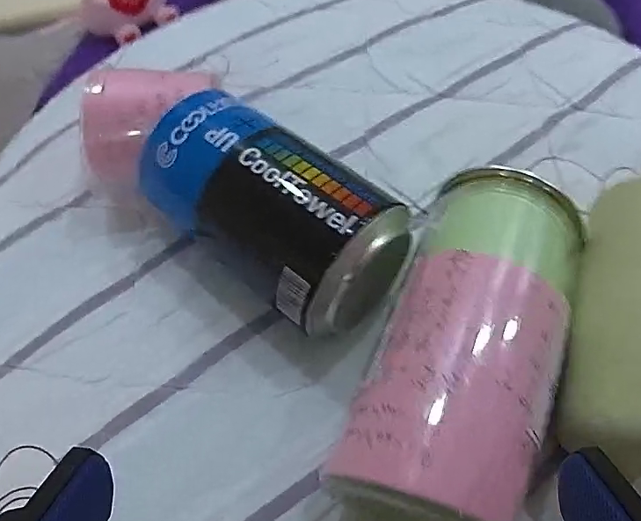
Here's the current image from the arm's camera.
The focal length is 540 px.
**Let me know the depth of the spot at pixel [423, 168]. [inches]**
11.1 in

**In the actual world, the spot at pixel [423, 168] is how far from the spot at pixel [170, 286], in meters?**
0.143 m

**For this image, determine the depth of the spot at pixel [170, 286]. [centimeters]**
24.7 cm

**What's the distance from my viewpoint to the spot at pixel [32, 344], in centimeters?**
23.2 cm

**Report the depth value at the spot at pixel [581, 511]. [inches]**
3.6 in

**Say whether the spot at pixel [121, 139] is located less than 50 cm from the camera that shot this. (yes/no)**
yes

